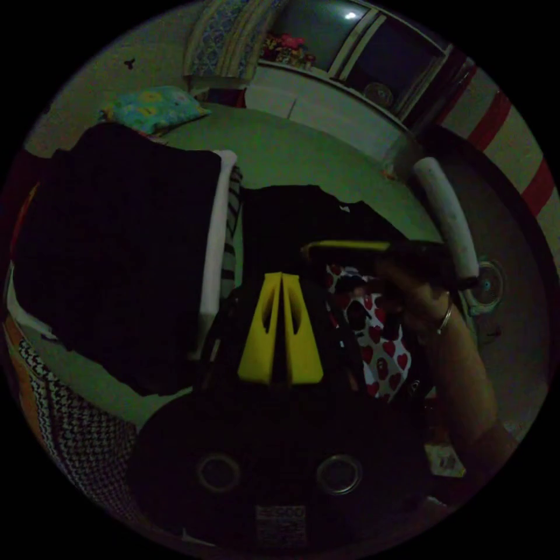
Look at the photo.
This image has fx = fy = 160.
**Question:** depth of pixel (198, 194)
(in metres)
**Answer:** 0.246 metres.

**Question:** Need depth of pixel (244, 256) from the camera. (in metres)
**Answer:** 0.379 metres.

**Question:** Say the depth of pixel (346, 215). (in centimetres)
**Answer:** 58.0 centimetres.

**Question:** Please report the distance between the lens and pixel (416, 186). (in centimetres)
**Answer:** 136.1 centimetres.

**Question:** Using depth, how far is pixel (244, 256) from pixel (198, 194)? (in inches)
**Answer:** 6.9 inches.

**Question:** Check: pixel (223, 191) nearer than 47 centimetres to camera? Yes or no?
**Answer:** Yes.

